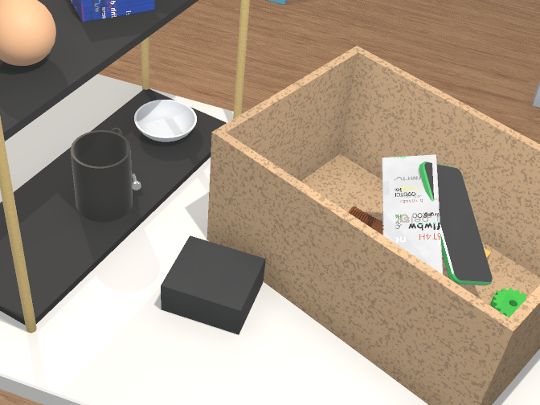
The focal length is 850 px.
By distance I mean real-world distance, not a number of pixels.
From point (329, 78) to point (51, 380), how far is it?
0.479 meters

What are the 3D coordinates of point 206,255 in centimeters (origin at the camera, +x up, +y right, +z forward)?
(-6.0, -7.3, 96.3)

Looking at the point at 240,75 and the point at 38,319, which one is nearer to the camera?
the point at 38,319

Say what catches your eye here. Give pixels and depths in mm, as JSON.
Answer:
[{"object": "bowl", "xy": [165, 120], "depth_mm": 1183}, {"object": "ball", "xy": [19, 31], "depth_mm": 770}, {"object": "box", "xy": [213, 284], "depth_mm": 932}, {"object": "mug", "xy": [102, 183], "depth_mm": 991}]

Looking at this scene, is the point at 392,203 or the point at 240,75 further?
the point at 240,75

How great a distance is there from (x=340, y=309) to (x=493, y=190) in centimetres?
25.5

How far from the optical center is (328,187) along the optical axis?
112.4 centimetres

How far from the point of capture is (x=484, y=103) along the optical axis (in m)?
2.631

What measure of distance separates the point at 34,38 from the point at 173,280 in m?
0.303

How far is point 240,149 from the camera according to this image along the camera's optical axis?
2.976ft

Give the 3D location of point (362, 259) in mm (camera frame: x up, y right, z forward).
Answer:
(-58, 93, 853)

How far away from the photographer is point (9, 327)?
921mm

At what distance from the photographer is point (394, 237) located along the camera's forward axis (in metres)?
0.917

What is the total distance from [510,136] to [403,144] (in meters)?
0.158

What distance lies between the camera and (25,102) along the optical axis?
776mm

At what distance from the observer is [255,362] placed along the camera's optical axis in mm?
915

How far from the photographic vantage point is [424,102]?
1028mm
